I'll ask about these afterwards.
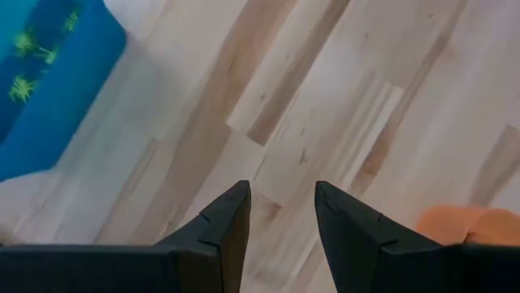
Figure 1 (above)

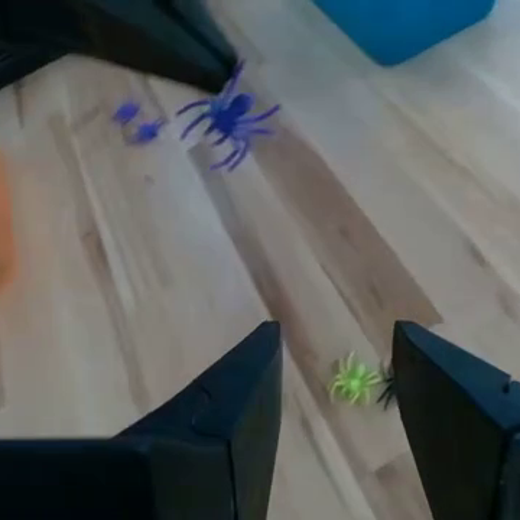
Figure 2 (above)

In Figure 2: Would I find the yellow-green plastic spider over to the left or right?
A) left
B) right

B

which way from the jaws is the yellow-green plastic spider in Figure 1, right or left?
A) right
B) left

B

